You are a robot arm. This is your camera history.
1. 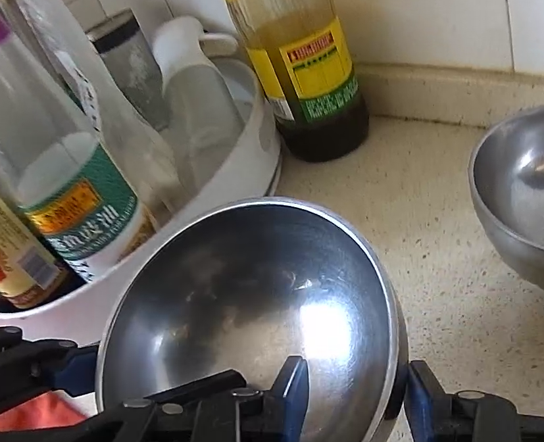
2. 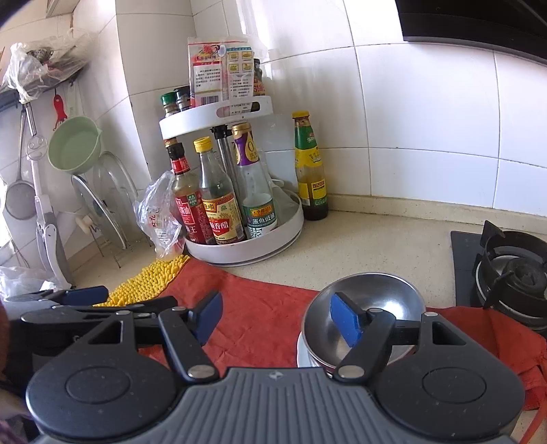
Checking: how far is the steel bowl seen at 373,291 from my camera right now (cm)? 24.5
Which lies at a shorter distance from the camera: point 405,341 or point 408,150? point 405,341
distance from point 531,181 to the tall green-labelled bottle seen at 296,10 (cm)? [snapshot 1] 17.5
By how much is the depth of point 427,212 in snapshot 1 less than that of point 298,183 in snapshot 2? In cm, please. 30.3
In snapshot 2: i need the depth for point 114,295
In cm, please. 45.6
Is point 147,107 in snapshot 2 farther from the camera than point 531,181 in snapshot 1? Yes.
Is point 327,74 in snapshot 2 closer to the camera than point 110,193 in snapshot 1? No.
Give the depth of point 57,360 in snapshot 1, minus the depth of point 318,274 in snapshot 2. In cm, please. -27.9
